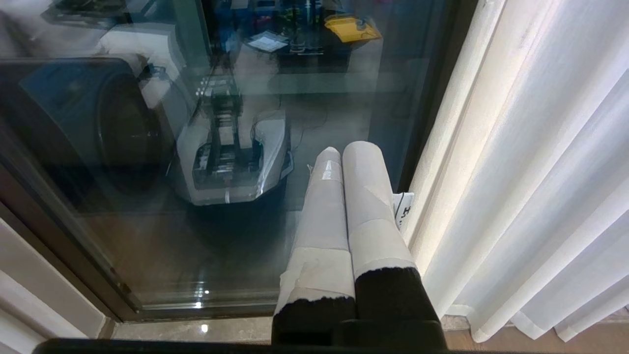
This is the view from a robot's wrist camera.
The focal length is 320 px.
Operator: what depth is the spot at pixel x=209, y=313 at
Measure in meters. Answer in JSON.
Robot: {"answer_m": 1.144}
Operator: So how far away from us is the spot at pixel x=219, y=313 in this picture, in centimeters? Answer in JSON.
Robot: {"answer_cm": 114.6}
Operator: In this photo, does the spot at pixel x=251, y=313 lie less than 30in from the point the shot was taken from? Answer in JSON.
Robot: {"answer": false}
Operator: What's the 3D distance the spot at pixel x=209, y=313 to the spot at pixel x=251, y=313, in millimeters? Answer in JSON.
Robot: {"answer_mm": 151}
